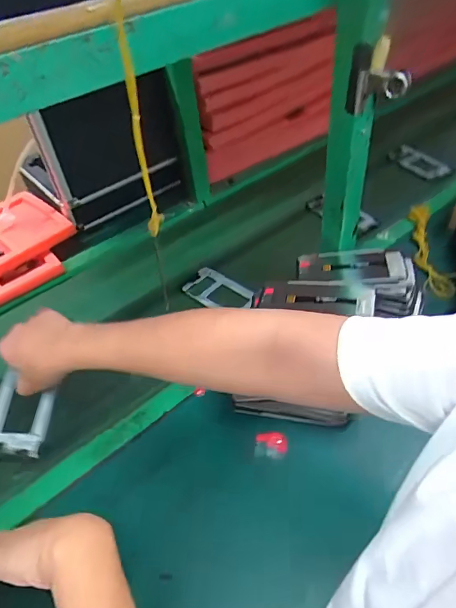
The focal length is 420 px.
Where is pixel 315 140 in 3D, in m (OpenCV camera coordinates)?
(0.243, -0.451, 1.156)

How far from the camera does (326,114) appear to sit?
108.0 cm

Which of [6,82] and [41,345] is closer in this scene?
[6,82]

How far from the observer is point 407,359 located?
325 mm

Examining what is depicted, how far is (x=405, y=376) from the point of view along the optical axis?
321mm

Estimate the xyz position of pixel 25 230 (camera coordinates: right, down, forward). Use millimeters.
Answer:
(-418, -151, 862)

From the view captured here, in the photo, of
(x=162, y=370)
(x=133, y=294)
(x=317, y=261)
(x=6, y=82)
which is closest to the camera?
(x=6, y=82)

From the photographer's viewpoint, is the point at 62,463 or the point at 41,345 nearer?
the point at 41,345

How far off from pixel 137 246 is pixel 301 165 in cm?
52.0

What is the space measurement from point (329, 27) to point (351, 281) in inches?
26.47

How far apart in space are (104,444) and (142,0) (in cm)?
49.2

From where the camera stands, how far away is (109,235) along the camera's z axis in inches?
36.11

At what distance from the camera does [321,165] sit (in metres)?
1.140

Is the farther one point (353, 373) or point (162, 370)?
point (162, 370)

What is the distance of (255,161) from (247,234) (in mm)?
263

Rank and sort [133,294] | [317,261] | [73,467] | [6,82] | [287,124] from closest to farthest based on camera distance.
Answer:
[6,82], [73,467], [317,261], [133,294], [287,124]

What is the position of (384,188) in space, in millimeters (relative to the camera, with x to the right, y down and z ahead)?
(396, -292, 1060)

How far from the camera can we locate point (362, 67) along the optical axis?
0.479m

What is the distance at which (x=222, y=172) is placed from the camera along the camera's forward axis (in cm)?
102.1

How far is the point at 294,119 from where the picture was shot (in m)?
1.026

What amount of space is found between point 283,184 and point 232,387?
823 mm

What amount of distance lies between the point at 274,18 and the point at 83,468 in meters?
0.553

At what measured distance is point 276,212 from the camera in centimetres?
93.2
